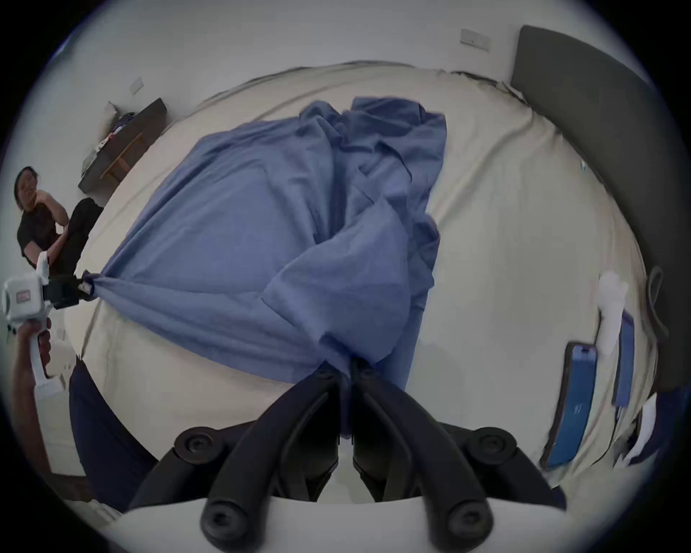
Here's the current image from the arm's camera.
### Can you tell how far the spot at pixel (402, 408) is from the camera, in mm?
That's 64 millimeters.

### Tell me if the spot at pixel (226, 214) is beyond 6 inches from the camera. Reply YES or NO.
YES

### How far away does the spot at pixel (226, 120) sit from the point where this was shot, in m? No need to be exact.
I'd estimate 0.43 meters.

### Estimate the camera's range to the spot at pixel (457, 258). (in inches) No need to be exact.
7 inches.

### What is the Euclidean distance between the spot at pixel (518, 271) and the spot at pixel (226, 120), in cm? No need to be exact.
Around 77 centimeters, point to point.

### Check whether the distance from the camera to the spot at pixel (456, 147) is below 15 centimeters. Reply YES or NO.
NO

